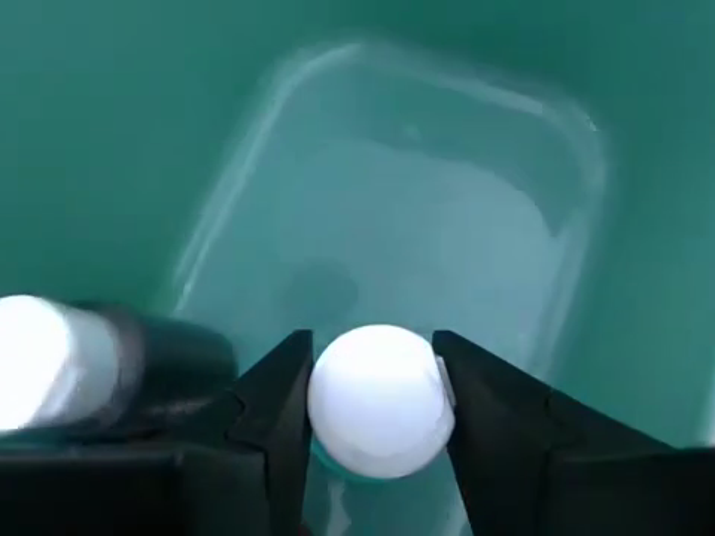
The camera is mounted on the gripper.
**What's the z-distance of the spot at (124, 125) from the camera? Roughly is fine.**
around 15 cm

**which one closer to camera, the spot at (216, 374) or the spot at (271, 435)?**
the spot at (271, 435)

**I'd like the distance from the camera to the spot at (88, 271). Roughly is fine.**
around 15 cm

